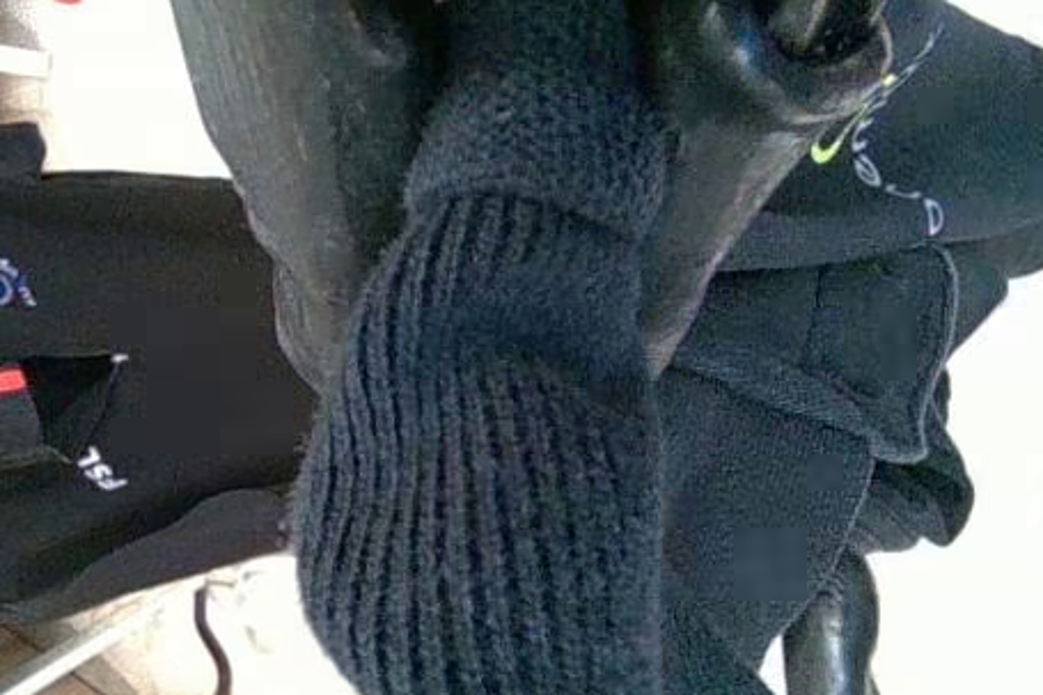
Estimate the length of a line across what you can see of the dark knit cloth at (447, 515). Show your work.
True size ~ 2.4 cm
Edges: (300, 555), (658, 459)
Size in pixels = sqrt((658 - 300)**2 + (555 - 459)**2) = 371 px
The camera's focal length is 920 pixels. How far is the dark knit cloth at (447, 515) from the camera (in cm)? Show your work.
Distance = focal length * true size / size in pixels = 920 * 2.4 / 371 = 6.0 cm
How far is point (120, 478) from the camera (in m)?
0.72
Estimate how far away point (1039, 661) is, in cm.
85.4
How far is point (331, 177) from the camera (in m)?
0.06
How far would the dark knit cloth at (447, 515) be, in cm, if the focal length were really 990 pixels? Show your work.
Distance = focal length * true size / size in pixels = 990 * 2.4 / 371 = 6.4 cm
